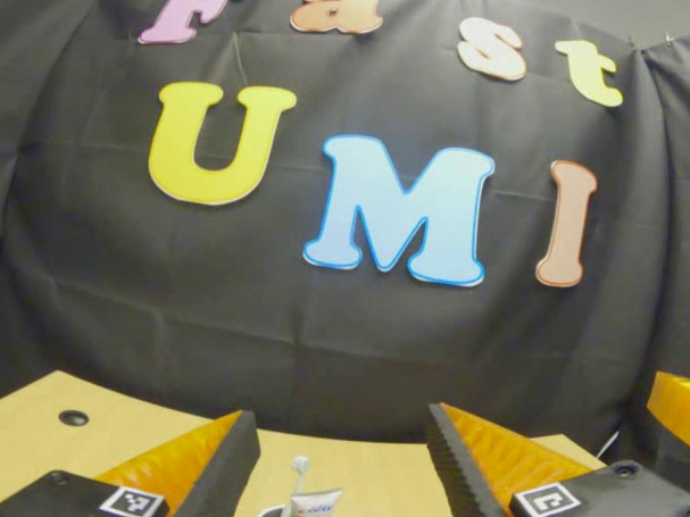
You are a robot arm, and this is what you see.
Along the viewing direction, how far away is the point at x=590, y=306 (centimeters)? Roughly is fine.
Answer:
roughly 81 cm
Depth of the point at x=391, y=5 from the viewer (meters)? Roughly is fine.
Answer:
roughly 0.83 m
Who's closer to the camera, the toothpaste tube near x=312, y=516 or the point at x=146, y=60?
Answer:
the toothpaste tube near x=312, y=516
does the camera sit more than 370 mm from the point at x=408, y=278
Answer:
yep
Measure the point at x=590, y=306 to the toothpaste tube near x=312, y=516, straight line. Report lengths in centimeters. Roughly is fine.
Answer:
roughly 89 cm
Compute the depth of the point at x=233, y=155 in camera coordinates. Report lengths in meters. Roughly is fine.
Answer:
roughly 0.82 m
